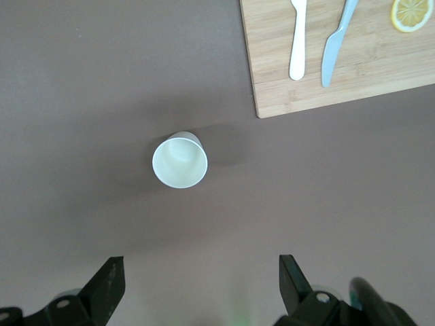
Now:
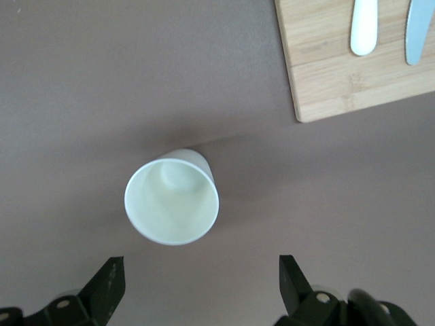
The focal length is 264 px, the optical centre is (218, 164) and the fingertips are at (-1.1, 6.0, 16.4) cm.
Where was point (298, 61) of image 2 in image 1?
[258, 80]
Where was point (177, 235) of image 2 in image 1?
[180, 183]
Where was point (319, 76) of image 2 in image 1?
[271, 90]
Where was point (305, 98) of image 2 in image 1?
[262, 103]
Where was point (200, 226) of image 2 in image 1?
[195, 178]
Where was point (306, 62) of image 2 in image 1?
[263, 81]
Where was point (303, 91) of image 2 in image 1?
[261, 99]
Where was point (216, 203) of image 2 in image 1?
[206, 164]
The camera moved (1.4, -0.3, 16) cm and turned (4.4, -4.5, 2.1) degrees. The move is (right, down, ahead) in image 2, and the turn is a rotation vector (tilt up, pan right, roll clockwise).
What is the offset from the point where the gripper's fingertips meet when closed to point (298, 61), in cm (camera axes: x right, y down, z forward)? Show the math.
Same point in image 1: (258, 80)
Lens distortion: small
Without the rotation = (258, 80) rotated by (-4.4, 4.5, -2.1) degrees = (276, 99)
Shift in y = 99 - 61 = 38 px
Pixels from centre = 99 - 164 = -65 px
Depth = (focal length · move down - pixels from centre · move ahead) / shift = (264 · (-0.3) - (-65) · 16) / 38 = (-79.2 - (-1040)) / 38 = 960.8 / 38 = 25.3 cm
Right of the camera = (x - centre x) · depth / focal length = (298 - 218) · 25.3 / 264 = 7.7 cm
Down from the camera = (y - centre y) · depth / focal length = (61 - 164) · 25.3 / 264 = -9.9 cm
Offset = (right, down, depth) - fingertips = (7.7, -9.9, 25.3) - (-1.1, 6.0, 16.4) = (8.8, -15.9, 8.9) cm
If I closed now, would that point be between the fingertips? no
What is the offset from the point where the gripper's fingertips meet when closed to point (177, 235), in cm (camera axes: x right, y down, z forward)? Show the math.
Same point in image 1: (180, 183)
Lens distortion: small
Without the rotation = (180, 183) rotated by (-4.4, 4.5, -2.1) degrees = (202, 204)
Shift in y = 204 - 235 = -31 px
Pixels from centre = 204 - 164 = 40 px
Depth = (focal length · move down - pixels from centre · move ahead) / shift = (264 · (-0.3) - 40 · 16) / (-31) = (-79.2 - 640) / (-31) = -719.2 / (-31) = 23.2 cm
Right of the camera = (x - centre x) · depth / focal length = (177 - 218) · 23.2 / 264 = -3.6 cm
Down from the camera = (y - centre y) · depth / focal length = (235 - 164) · 23.2 / 264 = 6.2 cm
Offset = (right, down, depth) - fingertips = (-3.6, 6.2, 23.2) - (-1.1, 6.0, 16.4) = (-2.5, 0.2, 6.8) cm
If I closed now, would that point be between the fingertips? no
